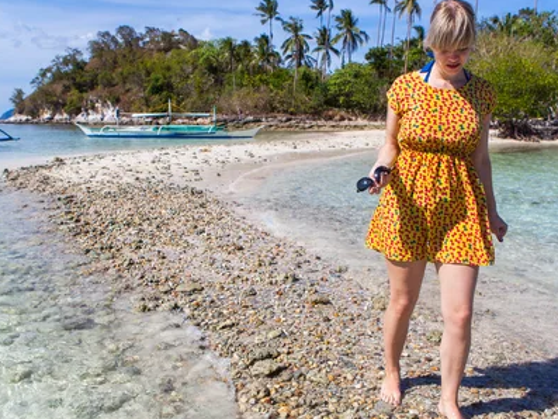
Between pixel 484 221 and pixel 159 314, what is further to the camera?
pixel 159 314

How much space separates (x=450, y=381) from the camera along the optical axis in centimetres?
272

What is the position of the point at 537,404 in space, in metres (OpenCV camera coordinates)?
(1.50, 1.13, 3.02)

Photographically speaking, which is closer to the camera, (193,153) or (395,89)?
(395,89)

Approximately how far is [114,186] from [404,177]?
36.6ft

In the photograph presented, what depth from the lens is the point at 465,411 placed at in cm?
290

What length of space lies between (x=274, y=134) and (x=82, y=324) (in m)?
41.8

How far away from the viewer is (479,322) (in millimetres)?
4385

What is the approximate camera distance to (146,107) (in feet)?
244

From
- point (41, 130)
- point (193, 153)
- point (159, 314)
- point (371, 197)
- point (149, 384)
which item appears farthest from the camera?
point (41, 130)

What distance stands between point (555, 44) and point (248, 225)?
55400mm

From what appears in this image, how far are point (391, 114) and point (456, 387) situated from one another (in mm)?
1473

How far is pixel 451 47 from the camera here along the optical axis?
2.39 metres

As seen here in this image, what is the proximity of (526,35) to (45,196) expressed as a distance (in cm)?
5319

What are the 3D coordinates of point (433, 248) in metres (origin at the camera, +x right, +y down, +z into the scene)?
(0.77, 0.19, 2.57)

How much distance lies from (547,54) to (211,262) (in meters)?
42.5

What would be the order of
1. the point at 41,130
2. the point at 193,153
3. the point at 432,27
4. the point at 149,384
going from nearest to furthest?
the point at 432,27 → the point at 149,384 → the point at 193,153 → the point at 41,130

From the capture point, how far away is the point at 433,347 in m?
3.76

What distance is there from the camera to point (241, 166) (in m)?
18.1

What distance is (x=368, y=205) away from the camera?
10.4 m

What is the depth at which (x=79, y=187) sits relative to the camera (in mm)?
12599

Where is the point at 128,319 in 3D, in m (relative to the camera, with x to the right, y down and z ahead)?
(-1.33, 0.97, 4.42)

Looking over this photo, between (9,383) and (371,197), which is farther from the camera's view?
(371,197)
